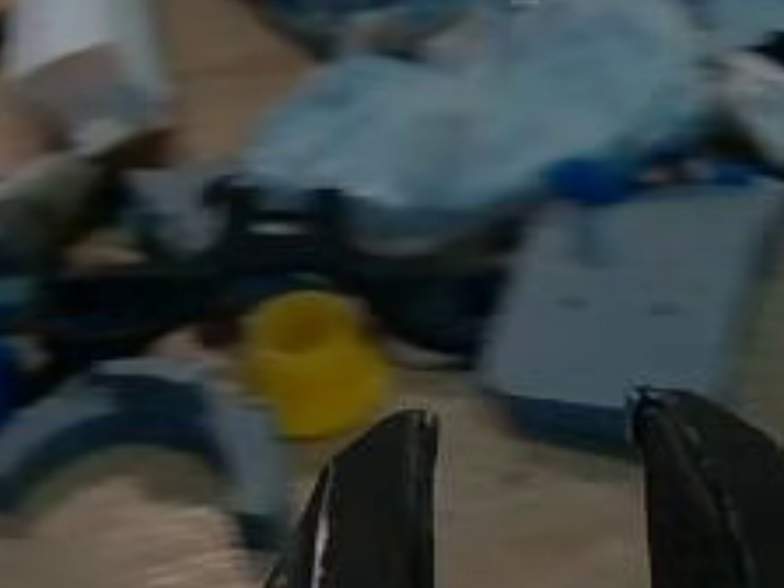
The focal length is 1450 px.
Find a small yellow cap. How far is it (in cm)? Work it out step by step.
Location: (313, 362)
Edges: (260, 391), (366, 338)
Span in the image = sqrt((366 - 260)^2 + (391 - 338)^2) = 119 px
True span: about 2.5 cm
Depth = focal length * true span / span in the image = 1450 * 2.5 / 119 = 30.5 cm
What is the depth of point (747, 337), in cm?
31.3
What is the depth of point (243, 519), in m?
0.27
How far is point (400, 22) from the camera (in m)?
0.38
